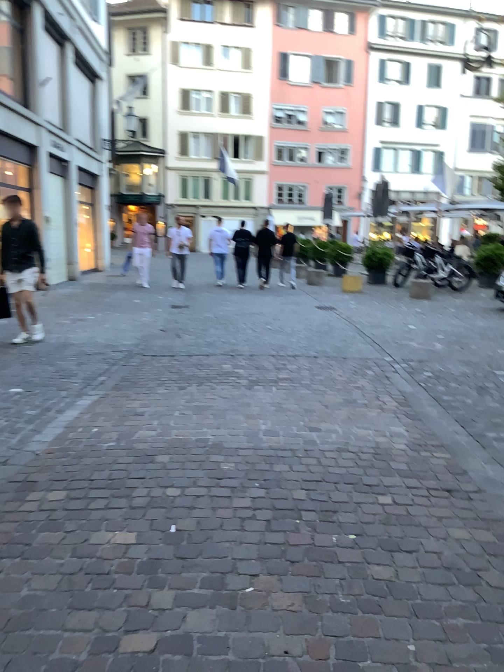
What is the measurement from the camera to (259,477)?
9.95 feet

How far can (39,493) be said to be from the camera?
290 centimetres

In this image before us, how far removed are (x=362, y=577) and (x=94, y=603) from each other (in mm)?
994

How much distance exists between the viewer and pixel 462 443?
3.68 m

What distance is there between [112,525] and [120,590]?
0.51 m

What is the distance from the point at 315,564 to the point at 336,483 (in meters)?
0.78

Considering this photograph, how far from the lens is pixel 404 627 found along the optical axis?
188cm

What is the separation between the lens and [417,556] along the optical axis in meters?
2.31

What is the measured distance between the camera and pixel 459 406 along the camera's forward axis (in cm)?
452

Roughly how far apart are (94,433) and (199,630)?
214cm

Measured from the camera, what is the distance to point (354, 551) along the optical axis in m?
2.33

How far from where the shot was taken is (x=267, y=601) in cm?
200

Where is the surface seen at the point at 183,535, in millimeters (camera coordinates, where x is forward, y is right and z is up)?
(2432, -291, -896)

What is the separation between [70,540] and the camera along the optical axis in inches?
95.0

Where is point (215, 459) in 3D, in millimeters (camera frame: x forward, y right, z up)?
(3293, -209, -767)

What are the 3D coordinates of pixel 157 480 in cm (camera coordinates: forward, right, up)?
(301, -50, -81)
